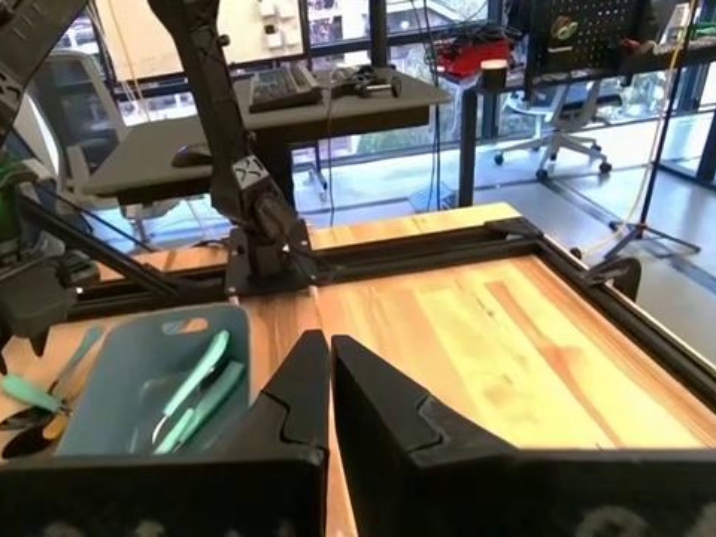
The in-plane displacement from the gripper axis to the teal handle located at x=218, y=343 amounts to 88 mm left and 191 mm down.
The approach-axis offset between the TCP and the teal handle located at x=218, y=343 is 341 mm.
